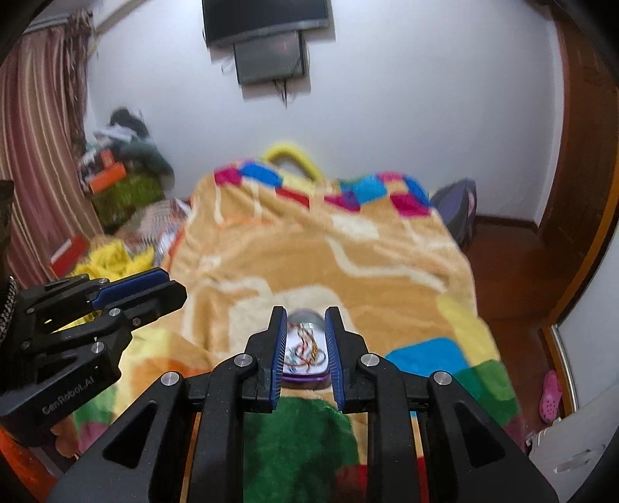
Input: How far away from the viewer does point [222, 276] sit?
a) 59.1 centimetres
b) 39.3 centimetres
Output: b)
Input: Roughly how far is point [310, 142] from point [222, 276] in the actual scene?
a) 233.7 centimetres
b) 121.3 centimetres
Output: b)
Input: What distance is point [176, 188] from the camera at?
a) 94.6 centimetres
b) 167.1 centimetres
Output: b)
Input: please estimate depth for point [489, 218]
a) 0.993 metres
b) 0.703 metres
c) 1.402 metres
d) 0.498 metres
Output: c)
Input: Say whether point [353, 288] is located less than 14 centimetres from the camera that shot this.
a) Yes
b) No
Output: b)
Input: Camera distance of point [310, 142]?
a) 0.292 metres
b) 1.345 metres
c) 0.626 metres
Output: b)
